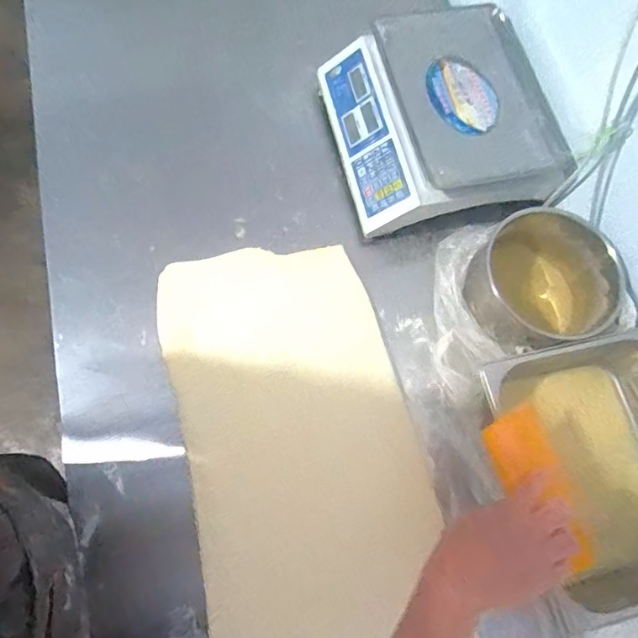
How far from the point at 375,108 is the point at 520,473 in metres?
0.584

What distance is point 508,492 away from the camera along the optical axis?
0.513 m

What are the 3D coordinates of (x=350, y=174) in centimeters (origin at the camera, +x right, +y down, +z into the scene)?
(5.3, -24.1, 81.3)

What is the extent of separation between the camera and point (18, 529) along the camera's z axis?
42.5cm

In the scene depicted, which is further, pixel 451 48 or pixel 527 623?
pixel 451 48

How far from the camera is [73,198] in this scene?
783 millimetres

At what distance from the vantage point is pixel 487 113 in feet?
2.509

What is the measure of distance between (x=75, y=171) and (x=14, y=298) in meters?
0.985

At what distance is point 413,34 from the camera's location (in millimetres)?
779

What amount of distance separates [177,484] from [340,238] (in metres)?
0.446

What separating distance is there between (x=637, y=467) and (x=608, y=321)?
0.219 meters

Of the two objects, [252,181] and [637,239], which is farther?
[252,181]

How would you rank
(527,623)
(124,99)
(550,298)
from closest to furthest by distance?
1. (527,623)
2. (550,298)
3. (124,99)

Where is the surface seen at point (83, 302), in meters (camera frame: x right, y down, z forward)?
(-0.356, -0.025, 0.729)

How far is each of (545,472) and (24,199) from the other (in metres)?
1.777

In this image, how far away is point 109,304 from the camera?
730 millimetres

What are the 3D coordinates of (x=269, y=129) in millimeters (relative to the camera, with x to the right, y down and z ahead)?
(-86, -328, 846)

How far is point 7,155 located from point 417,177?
5.446ft

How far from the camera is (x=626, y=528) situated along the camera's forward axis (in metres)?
0.647

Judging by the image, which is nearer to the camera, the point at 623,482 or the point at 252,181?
the point at 623,482

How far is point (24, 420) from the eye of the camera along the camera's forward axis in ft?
4.926

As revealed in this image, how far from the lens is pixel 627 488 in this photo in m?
0.671

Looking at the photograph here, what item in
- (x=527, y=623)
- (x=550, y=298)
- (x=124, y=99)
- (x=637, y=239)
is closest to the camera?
(x=527, y=623)
